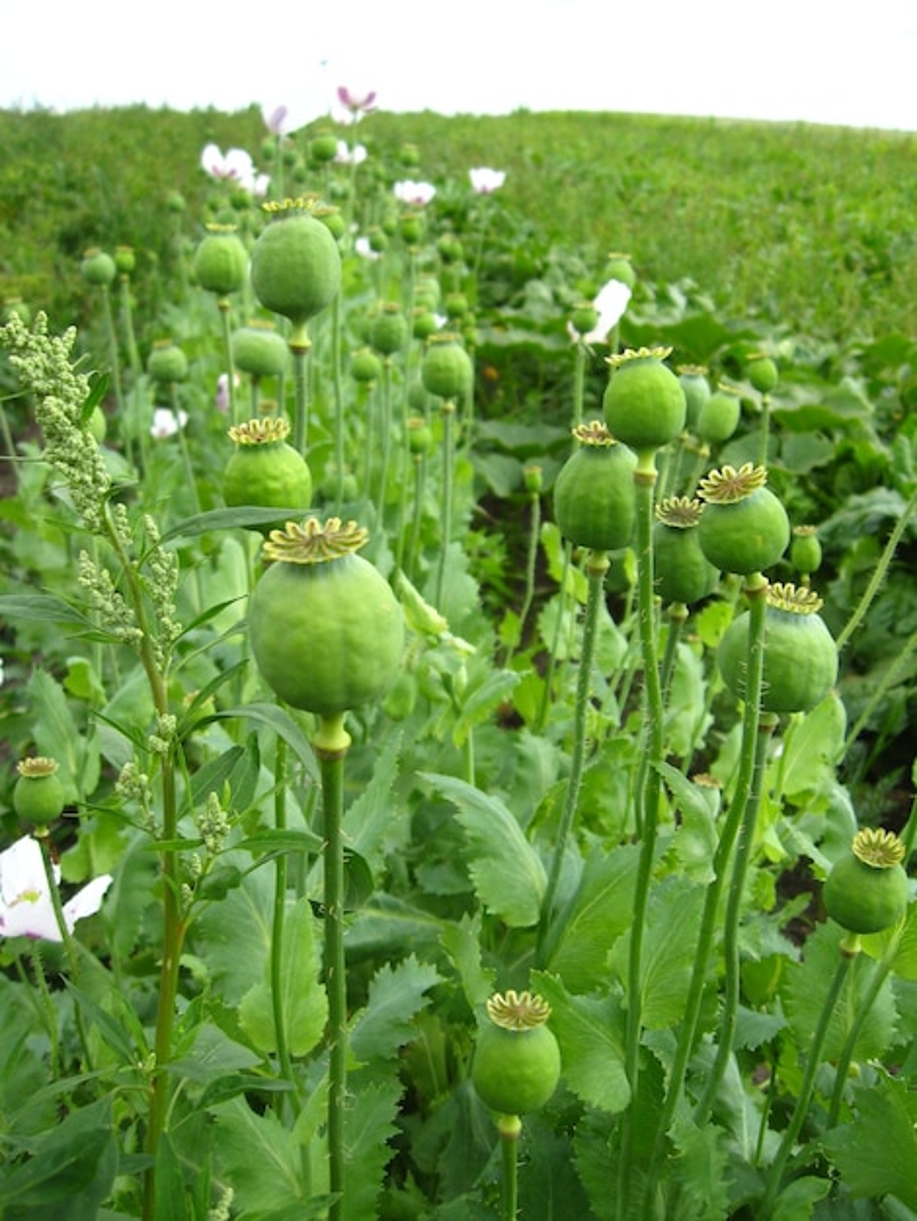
Q1. gripper aperture needed for the green plant stem near <648, 790>, in centimetres?
A1. 0.7

Q2. Ignore everything else; how wide is the green poppy seed pod near <295, 266>, in centimetres?
A2. 3.8

Q3. I need the actual distance from the broad green leaf near <291, 989> to the green plant stem near <648, 790>, not the on-screen one. (in centimetres)
A3. 20.0

Q4. So how far away from us is the green plant stem near <648, 790> in this picture, in centimetres?
A4. 73.4

